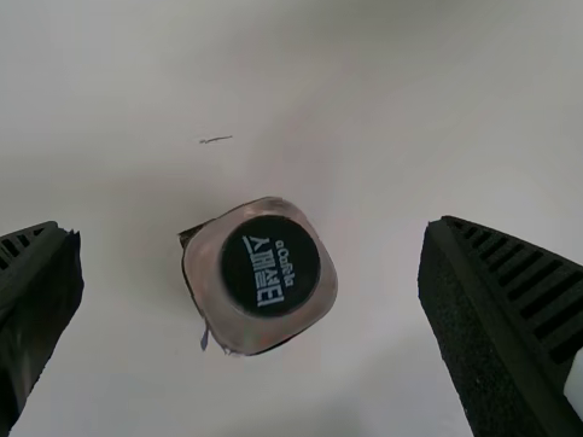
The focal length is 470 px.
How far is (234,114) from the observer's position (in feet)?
1.164

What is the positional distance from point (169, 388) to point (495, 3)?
1.333ft

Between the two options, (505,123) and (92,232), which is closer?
(92,232)

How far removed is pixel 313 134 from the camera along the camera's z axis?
0.360m

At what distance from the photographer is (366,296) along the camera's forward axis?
1.137ft

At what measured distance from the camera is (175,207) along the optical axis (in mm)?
338

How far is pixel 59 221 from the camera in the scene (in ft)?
1.069

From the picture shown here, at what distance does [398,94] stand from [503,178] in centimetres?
10.7

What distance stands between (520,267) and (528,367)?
0.085ft

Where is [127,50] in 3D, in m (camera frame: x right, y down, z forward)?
(-0.126, -0.129, 0.351)

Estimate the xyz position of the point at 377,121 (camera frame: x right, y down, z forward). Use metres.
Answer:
(0.067, -0.077, 0.369)

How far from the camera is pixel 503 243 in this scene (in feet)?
0.336

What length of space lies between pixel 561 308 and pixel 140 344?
11.42 inches

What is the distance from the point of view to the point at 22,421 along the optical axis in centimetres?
30.4

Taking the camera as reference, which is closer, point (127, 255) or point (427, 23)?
point (127, 255)

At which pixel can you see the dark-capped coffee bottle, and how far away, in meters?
(261, 274), 0.176 meters

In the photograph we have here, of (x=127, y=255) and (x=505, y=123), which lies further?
(x=505, y=123)

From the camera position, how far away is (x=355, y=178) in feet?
1.179
